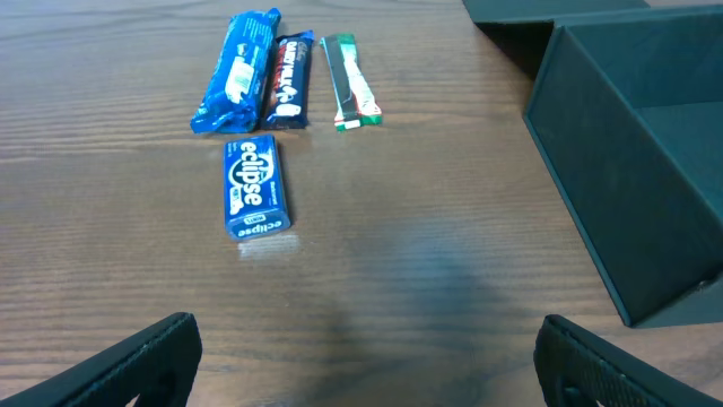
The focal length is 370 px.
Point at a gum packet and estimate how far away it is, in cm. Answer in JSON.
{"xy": [357, 109], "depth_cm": 30.4}
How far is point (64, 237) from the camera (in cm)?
25.7
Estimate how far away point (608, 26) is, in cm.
24.2
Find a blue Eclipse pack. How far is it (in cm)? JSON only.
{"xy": [257, 214], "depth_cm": 23.4}
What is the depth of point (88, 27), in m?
0.447
